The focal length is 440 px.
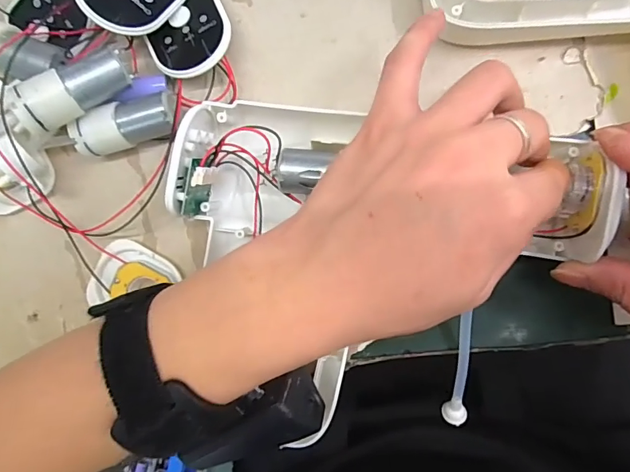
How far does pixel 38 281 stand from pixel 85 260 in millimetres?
41

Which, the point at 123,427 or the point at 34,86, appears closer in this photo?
the point at 123,427

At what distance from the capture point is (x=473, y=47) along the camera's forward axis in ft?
0.80

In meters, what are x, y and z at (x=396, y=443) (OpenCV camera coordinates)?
(0.057, 0.143, 0.311)

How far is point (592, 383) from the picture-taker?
335 mm

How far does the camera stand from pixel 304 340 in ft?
0.52

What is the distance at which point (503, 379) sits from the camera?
335 mm

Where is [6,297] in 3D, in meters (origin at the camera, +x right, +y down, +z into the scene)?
(-0.194, 0.038, 0.287)

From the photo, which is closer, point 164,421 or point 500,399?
point 164,421

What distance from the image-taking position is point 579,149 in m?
0.22

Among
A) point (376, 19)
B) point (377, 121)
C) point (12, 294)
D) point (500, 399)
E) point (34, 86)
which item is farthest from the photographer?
point (500, 399)

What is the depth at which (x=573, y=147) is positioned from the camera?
0.22m

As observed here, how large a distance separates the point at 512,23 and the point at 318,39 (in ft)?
0.35

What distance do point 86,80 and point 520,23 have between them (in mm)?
232

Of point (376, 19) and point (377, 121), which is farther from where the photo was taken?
point (376, 19)

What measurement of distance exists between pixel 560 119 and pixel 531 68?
33 mm

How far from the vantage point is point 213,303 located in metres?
0.17

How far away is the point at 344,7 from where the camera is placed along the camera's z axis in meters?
0.25

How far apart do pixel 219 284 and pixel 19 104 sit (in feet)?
0.49

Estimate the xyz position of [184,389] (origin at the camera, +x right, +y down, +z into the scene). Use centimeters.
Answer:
(-4.7, 5.6, 16.6)

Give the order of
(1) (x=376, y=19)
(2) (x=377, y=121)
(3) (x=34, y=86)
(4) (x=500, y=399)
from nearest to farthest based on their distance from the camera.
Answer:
(2) (x=377, y=121), (3) (x=34, y=86), (1) (x=376, y=19), (4) (x=500, y=399)

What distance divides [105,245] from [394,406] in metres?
0.25

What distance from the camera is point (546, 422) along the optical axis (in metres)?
0.33
